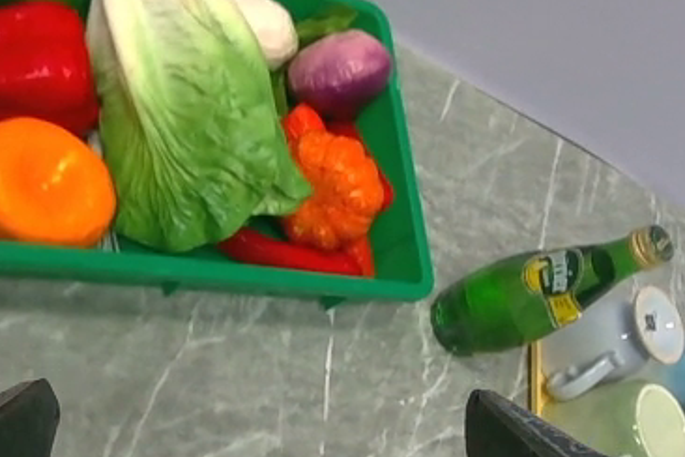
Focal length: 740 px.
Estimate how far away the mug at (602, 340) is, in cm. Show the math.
Real span ≈ 11.7 cm
Opposite edges: (542, 363), (677, 314)
Apparent span = √((677 − 542)² + (363 − 314)²) = 144 px
Distance = focal length × real span ÷ apparent span = 740 × 11.7 ÷ 144 = 60.1 cm
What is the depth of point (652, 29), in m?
0.639
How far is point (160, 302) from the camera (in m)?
0.473
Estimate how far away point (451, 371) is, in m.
0.595
